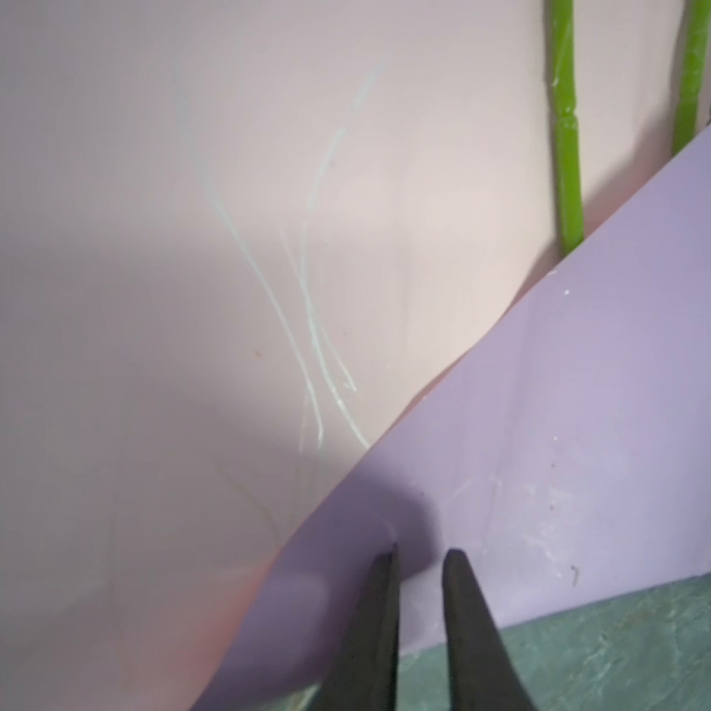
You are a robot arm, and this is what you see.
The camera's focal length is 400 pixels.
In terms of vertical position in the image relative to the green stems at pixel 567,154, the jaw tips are further down.
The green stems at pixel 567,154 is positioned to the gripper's right.
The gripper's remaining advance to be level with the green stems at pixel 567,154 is 0.05 metres.
